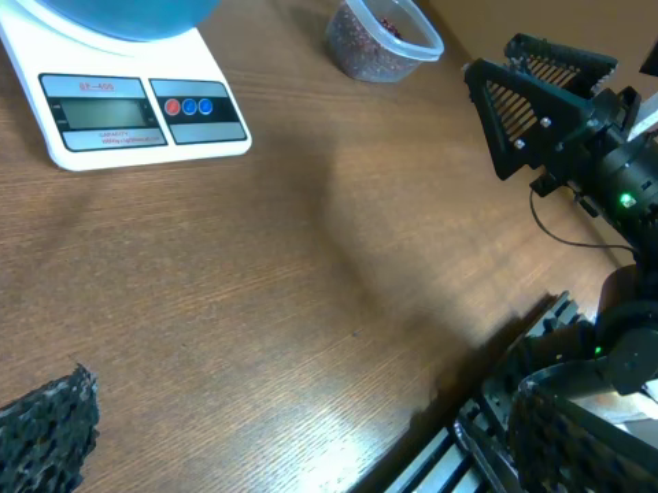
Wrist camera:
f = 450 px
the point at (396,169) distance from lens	0.520 m
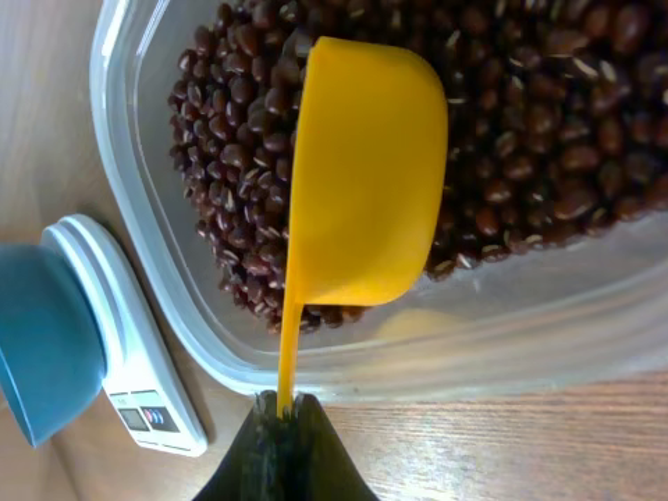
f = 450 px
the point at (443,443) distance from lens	0.185 m
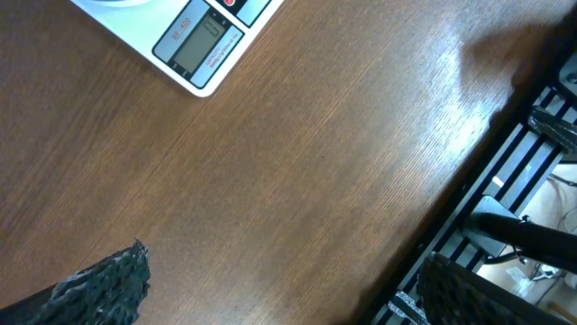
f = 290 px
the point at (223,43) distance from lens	0.271 m
